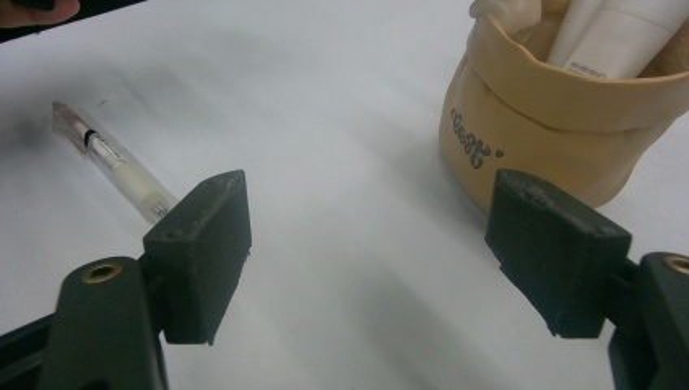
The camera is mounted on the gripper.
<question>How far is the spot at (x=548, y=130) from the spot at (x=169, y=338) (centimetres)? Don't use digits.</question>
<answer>Twelve centimetres</answer>
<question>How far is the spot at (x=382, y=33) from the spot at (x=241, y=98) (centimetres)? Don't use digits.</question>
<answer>Thirteen centimetres</answer>
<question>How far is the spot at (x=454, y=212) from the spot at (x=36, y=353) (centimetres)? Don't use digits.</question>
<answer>Fifteen centimetres</answer>
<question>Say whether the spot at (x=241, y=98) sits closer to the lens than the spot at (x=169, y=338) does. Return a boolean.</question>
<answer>False</answer>
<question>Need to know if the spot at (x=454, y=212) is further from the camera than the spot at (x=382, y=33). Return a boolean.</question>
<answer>False</answer>
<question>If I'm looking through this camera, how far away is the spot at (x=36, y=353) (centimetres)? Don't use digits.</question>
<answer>Six centimetres</answer>
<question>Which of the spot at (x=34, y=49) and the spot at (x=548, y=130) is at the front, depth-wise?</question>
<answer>The spot at (x=548, y=130)</answer>
